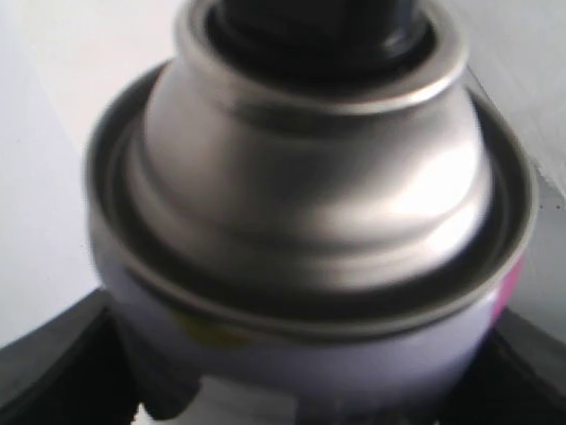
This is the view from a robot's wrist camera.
Of the spot at (x=30, y=313) and the spot at (x=152, y=43), nearest the camera position is the spot at (x=30, y=313).
Seen from the camera, of the spot at (x=63, y=330) and the spot at (x=54, y=230) the further one is the spot at (x=54, y=230).
Measured from the camera, the farther of the spot at (x=135, y=40) and the spot at (x=3, y=159) is the spot at (x=135, y=40).
